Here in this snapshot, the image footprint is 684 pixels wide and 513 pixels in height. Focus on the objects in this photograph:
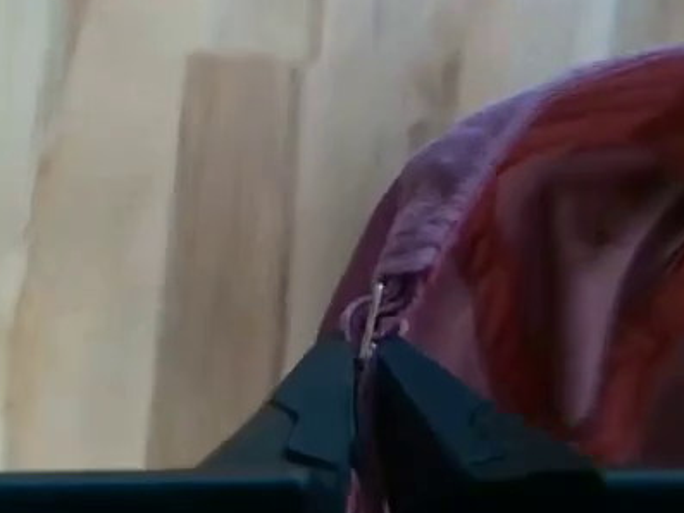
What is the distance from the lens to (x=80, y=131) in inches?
7.24

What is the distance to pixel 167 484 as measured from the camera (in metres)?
0.034

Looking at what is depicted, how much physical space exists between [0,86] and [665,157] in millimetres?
213

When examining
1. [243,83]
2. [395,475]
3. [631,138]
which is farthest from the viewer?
[243,83]

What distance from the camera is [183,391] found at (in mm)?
184

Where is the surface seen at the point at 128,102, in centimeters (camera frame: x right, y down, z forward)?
(-7.2, -5.2, 18.3)

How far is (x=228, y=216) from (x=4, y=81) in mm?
92

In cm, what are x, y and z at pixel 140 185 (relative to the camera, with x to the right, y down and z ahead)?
(-6.8, -2.4, 18.3)

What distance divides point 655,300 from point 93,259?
0.179 m

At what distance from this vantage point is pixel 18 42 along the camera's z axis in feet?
0.605

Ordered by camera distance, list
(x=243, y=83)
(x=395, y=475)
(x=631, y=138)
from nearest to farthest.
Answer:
(x=395, y=475), (x=631, y=138), (x=243, y=83)

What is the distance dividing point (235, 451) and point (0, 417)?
0.170 meters

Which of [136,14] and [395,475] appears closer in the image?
[395,475]

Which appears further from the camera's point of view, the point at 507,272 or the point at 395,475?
the point at 507,272

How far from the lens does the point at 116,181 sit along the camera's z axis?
0.603 ft

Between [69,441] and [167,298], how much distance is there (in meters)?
0.061

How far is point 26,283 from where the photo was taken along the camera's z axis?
186 mm

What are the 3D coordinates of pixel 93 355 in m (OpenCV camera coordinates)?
(-0.085, 0.034, 0.185)

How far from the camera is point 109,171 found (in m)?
0.184

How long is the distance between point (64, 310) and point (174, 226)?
0.160 feet

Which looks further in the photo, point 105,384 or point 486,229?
point 105,384

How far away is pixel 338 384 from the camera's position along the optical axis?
0.079m

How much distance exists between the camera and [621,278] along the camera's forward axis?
169mm
